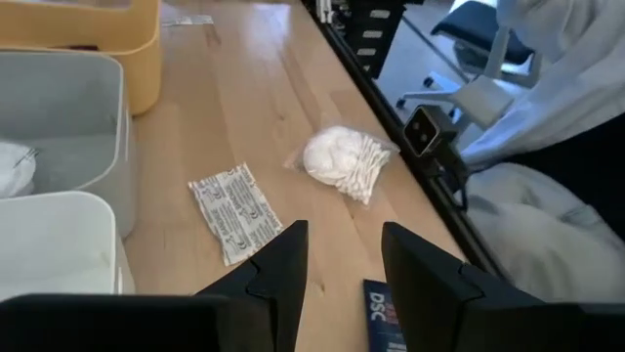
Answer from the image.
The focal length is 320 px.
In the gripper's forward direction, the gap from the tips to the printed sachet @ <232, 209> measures 0.155 meters.
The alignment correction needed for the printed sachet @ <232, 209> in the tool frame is 0.083 meters to the left and 0.065 meters down.
